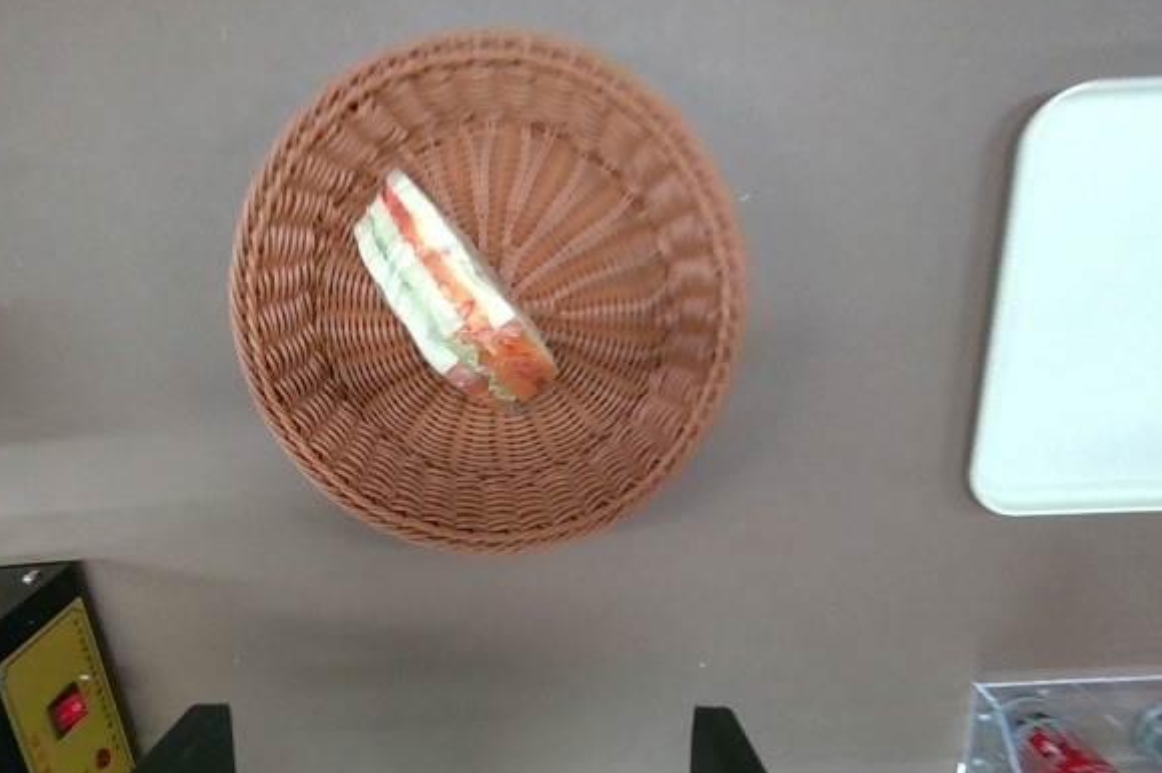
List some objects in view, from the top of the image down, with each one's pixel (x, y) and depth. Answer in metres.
brown wicker basket: [600, 211]; 0.463 m
wrapped sandwich: [457, 313]; 0.388 m
white rectangular tray: [1070, 415]; 0.505 m

